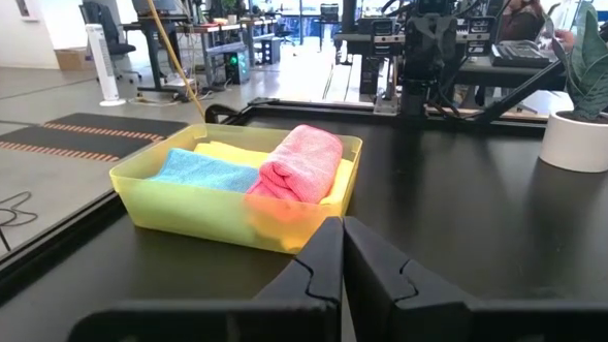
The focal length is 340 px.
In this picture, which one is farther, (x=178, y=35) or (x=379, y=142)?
(x=178, y=35)

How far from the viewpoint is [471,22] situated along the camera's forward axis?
0.507 meters

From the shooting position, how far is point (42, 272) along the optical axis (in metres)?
0.320

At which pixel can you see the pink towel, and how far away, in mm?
(300,162), 354 mm

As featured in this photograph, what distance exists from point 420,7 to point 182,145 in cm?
41.8

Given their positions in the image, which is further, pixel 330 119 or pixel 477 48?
pixel 330 119

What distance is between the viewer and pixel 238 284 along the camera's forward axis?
300 mm

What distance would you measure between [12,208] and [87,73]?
419.0cm

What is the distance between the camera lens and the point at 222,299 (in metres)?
0.286

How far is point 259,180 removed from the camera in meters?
0.339

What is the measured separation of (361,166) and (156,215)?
298 mm

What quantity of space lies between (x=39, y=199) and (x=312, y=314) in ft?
8.886

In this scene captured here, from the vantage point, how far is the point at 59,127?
3.383 meters

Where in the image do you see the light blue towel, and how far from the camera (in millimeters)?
(208, 169), 402 millimeters

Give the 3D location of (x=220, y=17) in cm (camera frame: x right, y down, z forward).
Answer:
(-105.4, -194.3, 425.8)

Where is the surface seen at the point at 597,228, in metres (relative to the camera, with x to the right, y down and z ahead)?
(0.327, 0.064, 0.360)

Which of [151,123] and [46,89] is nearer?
[151,123]

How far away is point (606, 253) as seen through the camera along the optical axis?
32.3cm

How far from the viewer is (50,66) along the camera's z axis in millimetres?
5342
